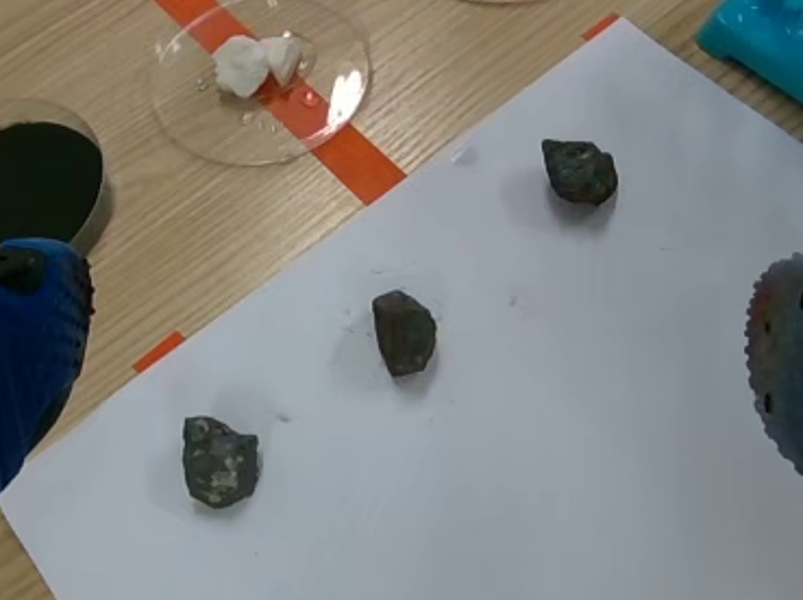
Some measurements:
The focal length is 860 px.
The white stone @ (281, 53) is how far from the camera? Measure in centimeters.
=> about 34.0 cm
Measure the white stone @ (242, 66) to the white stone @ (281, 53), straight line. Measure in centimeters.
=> about 1.6 cm
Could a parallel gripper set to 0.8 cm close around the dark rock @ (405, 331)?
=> no
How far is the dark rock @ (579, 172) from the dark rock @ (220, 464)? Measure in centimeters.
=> about 15.4 cm
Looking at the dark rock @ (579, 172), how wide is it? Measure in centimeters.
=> about 2.4 cm
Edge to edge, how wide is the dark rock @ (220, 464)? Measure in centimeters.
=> about 2.4 cm
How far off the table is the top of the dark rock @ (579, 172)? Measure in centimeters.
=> about 1.8 cm
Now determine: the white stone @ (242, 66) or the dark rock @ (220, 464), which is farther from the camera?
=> the white stone
